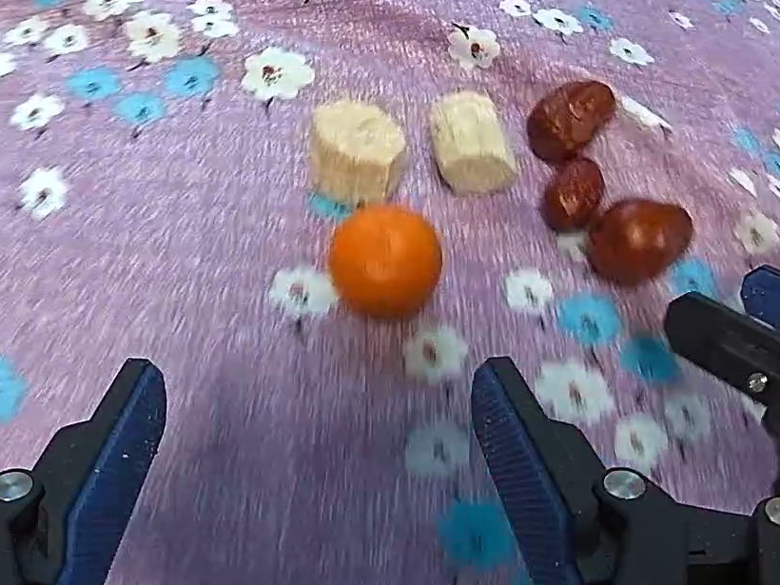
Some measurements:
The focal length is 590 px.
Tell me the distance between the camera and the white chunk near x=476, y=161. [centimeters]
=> 19.2
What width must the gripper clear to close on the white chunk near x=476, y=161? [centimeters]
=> 2.5
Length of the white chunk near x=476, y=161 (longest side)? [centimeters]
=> 3.6
